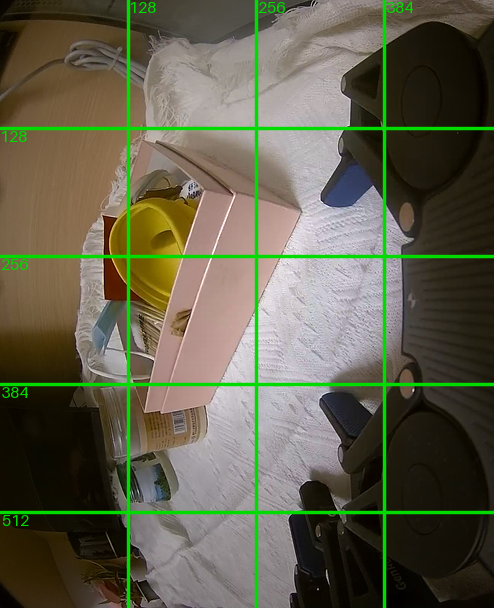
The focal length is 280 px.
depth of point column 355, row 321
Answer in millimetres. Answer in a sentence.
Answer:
Point column 355, row 321 has a depth from the camera of 126 mm.
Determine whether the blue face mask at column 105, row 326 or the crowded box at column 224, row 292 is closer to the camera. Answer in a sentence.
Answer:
From the camera's viewpoint, the closer of the blue face mask at column 105, row 326 and the crowded box at column 224, row 292 is the crowded box.
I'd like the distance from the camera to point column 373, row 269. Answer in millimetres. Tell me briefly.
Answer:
The scene depth at point column 373, row 269 is 120 mm.
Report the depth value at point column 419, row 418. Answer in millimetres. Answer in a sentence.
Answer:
In this image, the depth of point column 419, row 418 is roughly 49 mm.
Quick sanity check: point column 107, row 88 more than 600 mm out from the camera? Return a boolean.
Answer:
false
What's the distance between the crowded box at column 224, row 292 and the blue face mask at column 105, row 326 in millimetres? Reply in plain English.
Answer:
Straight-line distance, the crowded box at column 224, row 292 to the blue face mask at column 105, row 326: 109 mm.
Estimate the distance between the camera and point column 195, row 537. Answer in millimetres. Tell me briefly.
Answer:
Point column 195, row 537 sits 285 mm from the camera.
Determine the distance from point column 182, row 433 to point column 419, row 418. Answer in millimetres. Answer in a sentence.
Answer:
Taking depth into account, point column 182, row 433 and point column 419, row 418 are 238 mm apart.
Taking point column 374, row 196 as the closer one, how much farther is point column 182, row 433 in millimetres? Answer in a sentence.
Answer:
Depth-wise, point column 182, row 433 exceeds point column 374, row 196 by 121 mm.
